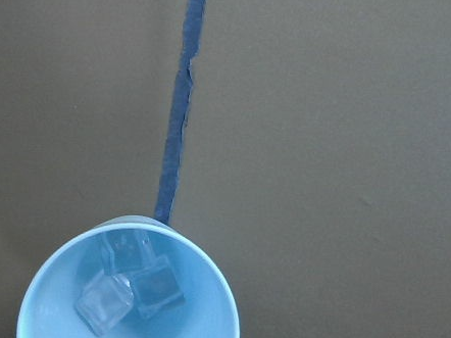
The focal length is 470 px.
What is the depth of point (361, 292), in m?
0.255
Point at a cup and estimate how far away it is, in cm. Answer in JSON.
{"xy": [53, 336], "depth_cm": 19.4}
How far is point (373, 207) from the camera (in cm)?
25.7
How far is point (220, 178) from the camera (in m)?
0.253
